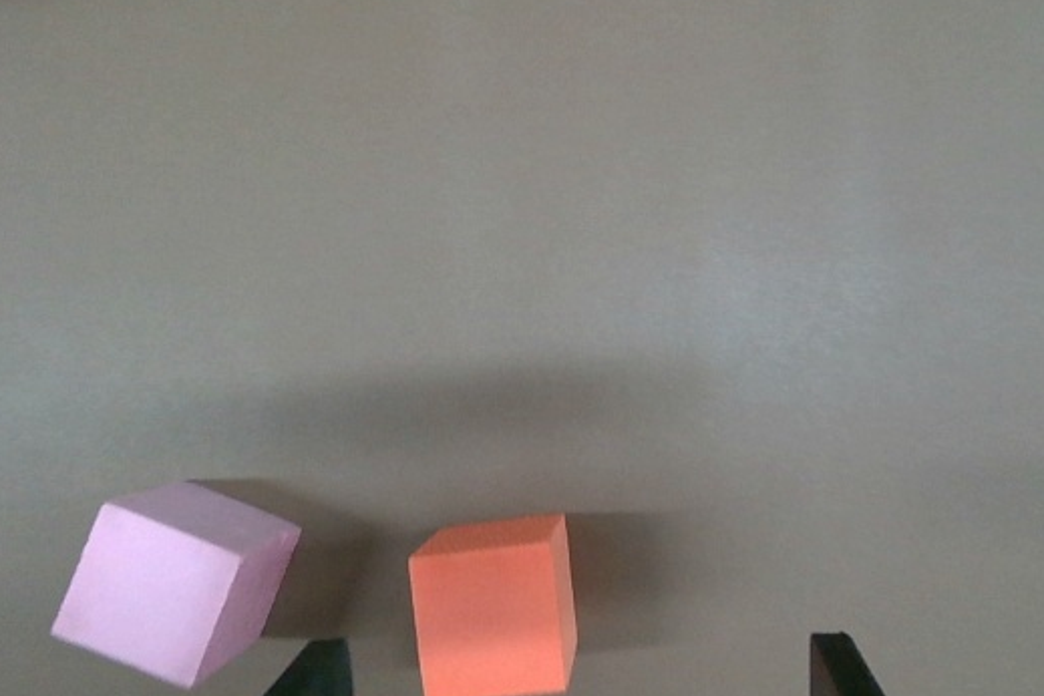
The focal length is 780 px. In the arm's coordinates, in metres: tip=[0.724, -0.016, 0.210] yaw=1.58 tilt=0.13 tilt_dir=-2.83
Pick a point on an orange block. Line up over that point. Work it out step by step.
Orange block: pixel (489, 582)
Spot straight below the gripper: (625, 492)
Gap right in the picture ≈ -0.053 m
Gap up in the picture ≈ -0.028 m
Picture right, in the arm's axes = (cos(yaw), sin(yaw)) = (cos(1.58), sin(1.58)) = (-0.009, 1.000)
Picture up, in the arm's axes = (-sin(yaw), cos(yaw)) = (-1.000, -0.009)
Move = gap right × picture right + gap up × picture up = -0.053 × (-0.009, 1.000) + (-0.028) × (-1.000, -0.009) = (0.028, -0.053) m
New position = tip + move = (0.724, -0.016) + (0.028, -0.053) = (0.752, -0.069) m
Length of the move = √(0.028² + (-0.053)²) = 0.060 m
Lined up to begin with (within 0.02 m)? 0.060 ≥ 0.02, so no
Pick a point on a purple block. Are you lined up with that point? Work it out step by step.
Purple block: pixel (176, 582)
Spot straight below the gripper: (625, 492)
Gap right in the picture ≈ -0.183 m
Gap up in the picture ≈ -0.026 m
Picture right, in the arm's axes = (cos(yaw), sin(yaw)) = (cos(1.58), sin(1.58)) = (-0.009, 1.000)
Picture up, in the arm's axes = (-sin(yaw), cos(yaw)) = (-1.000, -0.009)
Move = gap right × picture right + gap up × picture up = -0.183 × (-0.009, 1.000) + (-0.026) × (-1.000, -0.009) = (0.028, -0.183) m
New position = tip + move = (0.724, -0.016) + (0.028, -0.183) = (0.752, -0.199) m
Length of the move = √(0.028² + (-0.183)²) = 0.185 m
Lined up (within 0.02 m)? 0.185 ≥ 0.02, so no
